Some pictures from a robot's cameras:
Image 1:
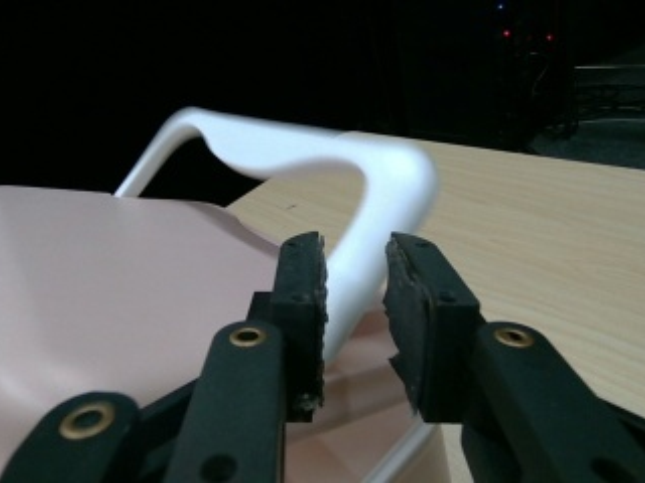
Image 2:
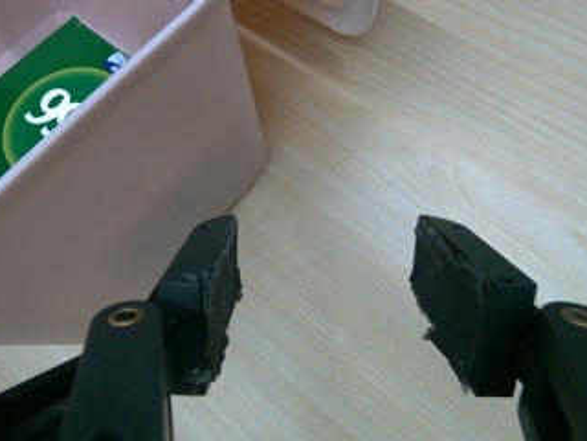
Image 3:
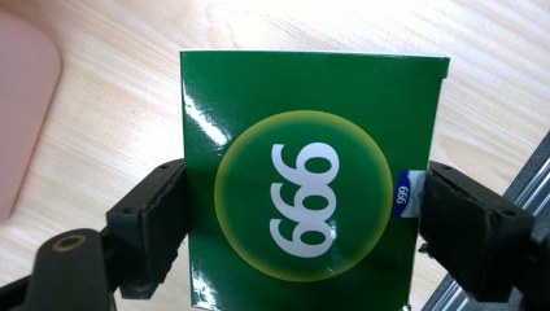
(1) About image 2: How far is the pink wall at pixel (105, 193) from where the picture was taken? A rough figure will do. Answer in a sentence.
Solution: The distance from the camera to the pink wall at pixel (105, 193) is 13 cm.
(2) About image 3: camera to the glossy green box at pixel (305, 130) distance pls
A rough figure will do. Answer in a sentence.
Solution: The glossy green box at pixel (305, 130) sits 8 cm from the camera.
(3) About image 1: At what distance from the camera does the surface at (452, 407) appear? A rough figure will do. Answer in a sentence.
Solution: The camera is separated from the surface at (452, 407) by 8 cm.
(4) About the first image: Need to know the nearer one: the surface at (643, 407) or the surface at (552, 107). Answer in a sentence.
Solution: Between the surface at (643, 407) and the surface at (552, 107), the one more in the foreground is the surface at (643, 407).
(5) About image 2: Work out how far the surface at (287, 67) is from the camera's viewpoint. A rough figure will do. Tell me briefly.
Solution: The scene depth at the surface at (287, 67) is 25 cm.
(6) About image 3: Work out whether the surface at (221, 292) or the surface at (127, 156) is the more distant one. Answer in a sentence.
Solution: Comparing the surface at (221, 292) with the surface at (127, 156), the object at greater depth is the surface at (127, 156).
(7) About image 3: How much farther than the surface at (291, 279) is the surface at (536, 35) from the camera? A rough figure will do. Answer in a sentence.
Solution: The range offset of the surface at (536, 35) beyond the surface at (291, 279) is 8 cm.
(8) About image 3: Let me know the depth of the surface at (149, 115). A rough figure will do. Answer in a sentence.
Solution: The estimated depth of the surface at (149, 115) from the camera is 18 cm.
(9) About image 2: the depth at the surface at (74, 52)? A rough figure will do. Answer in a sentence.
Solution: Measured from the camera, the surface at (74, 52) is 17 cm away.
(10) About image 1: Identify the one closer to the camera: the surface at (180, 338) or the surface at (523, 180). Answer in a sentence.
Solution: Measured from the camera, the closer of the surface at (180, 338) and the surface at (523, 180) is the surface at (180, 338).
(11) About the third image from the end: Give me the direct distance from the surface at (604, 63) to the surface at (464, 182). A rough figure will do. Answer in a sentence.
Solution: Measured in 3D, the distance from the surface at (604, 63) to the surface at (464, 182) is 189 cm.
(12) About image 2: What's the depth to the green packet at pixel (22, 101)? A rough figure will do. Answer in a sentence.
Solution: The z-distance from the camera to the green packet at pixel (22, 101) is 16 cm.
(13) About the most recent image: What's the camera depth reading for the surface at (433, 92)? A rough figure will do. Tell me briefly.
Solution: The scene depth at the surface at (433, 92) is 7 cm.
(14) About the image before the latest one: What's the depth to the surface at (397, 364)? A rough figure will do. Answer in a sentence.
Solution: The surface at (397, 364) appears at a camera distance of 20 cm.
